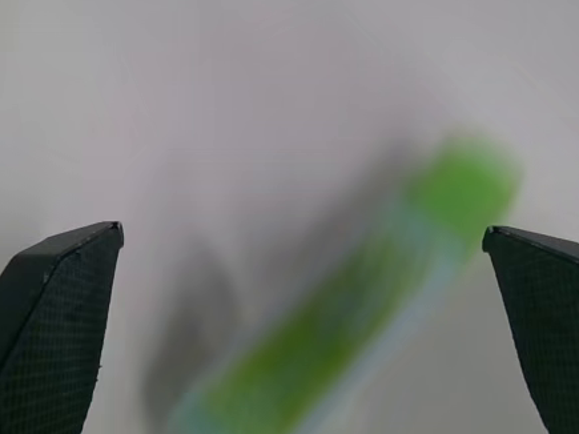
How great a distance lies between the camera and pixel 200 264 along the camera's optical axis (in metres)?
0.135

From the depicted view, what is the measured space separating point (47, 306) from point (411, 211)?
9.3 centimetres

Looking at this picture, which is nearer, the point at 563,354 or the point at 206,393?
the point at 563,354

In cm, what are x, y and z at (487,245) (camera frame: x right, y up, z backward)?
(3.8, -0.5, -10.5)

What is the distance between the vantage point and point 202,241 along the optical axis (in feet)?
0.455

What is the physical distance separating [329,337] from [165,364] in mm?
37

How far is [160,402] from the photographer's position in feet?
0.370

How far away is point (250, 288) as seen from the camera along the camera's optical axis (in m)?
0.134

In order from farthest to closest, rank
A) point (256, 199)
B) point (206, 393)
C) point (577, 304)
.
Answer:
point (256, 199), point (206, 393), point (577, 304)

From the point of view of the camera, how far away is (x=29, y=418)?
0.062 metres

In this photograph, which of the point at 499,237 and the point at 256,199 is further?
the point at 256,199

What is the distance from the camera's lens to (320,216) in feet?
0.494

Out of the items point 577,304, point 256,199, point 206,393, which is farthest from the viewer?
point 256,199

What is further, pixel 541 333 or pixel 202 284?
pixel 202 284

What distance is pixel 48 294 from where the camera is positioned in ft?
0.221

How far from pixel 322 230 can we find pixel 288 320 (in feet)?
0.114

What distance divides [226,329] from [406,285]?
1.70 inches

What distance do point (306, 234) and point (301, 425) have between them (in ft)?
0.175

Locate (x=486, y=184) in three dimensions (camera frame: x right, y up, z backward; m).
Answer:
(0.050, 0.008, -0.139)

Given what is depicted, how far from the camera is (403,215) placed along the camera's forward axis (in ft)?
0.441

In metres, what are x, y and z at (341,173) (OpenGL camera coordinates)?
(0.015, 0.013, -0.159)

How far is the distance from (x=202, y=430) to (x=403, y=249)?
2.42 inches

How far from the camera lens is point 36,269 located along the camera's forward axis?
0.069m
